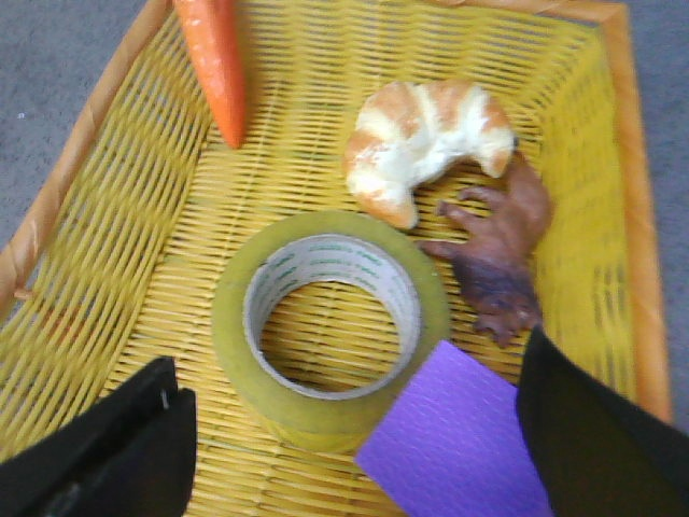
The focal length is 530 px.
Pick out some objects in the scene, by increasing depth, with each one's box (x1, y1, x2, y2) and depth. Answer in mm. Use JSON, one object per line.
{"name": "purple block", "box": [356, 341, 552, 517], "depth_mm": 195}
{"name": "yellow tape roll", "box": [212, 211, 450, 451], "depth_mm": 271}
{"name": "brown toy animal", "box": [418, 151, 552, 347], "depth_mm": 277}
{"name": "yellow woven basket", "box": [0, 0, 671, 517], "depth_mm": 295}
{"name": "croissant", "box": [343, 79, 515, 229], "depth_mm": 296}
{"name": "orange carrot", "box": [174, 0, 244, 149], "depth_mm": 314}

